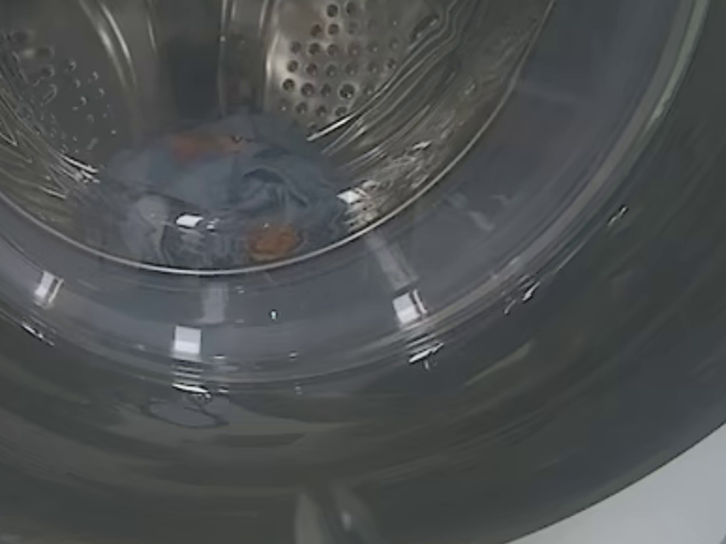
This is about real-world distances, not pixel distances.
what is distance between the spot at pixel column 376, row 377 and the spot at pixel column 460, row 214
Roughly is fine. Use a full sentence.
The vector from the spot at pixel column 376, row 377 to the spot at pixel column 460, row 214 has a length of 76 mm.
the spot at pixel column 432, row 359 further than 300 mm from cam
yes
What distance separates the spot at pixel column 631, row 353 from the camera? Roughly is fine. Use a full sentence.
Measured from the camera, the spot at pixel column 631, row 353 is 385 mm away.
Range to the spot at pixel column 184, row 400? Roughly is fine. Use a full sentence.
The estimated depth of the spot at pixel column 184, row 400 from the camera is 384 mm.
